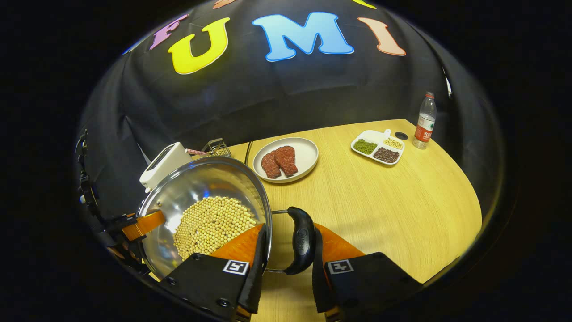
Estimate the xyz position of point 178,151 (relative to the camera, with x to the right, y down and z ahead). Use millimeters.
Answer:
(-392, -54, 414)

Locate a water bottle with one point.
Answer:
[425,121]

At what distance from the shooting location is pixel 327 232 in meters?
0.11

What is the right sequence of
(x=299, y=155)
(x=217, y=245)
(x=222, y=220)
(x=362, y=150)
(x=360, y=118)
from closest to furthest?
1. (x=217, y=245)
2. (x=222, y=220)
3. (x=362, y=150)
4. (x=299, y=155)
5. (x=360, y=118)

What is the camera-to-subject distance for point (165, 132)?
54.7 centimetres

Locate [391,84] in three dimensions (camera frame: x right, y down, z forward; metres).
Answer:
(0.463, -0.402, 0.416)

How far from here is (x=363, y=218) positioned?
248mm

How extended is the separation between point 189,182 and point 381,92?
75.2 cm

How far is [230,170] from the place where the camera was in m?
0.20

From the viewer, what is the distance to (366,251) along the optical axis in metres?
0.19

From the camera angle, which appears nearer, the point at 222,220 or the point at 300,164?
the point at 222,220

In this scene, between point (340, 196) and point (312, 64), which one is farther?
point (312, 64)

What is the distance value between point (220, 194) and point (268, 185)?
0.622 feet

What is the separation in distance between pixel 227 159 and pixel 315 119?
492 mm

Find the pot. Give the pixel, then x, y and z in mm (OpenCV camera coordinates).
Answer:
(196,188), at (-164, 50, 222)

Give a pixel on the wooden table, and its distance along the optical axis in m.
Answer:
(380, 210), 0.248 m

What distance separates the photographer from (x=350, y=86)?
0.46m

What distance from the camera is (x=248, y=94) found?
512mm

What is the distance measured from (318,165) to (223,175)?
0.28 meters

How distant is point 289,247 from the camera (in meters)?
0.23
